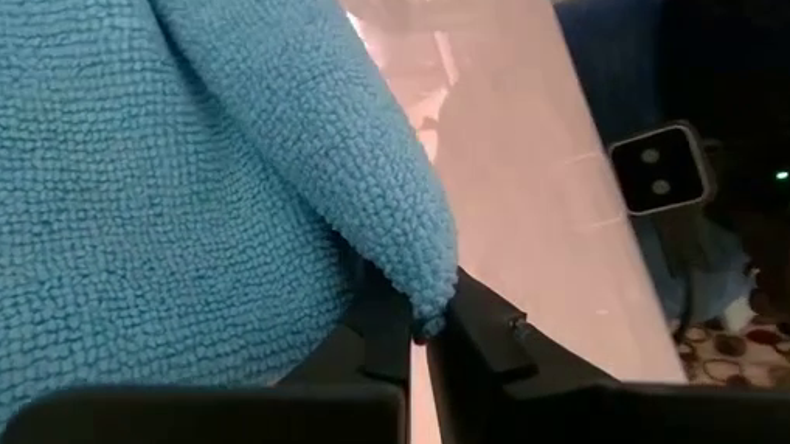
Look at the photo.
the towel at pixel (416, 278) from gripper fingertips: 0.02 m
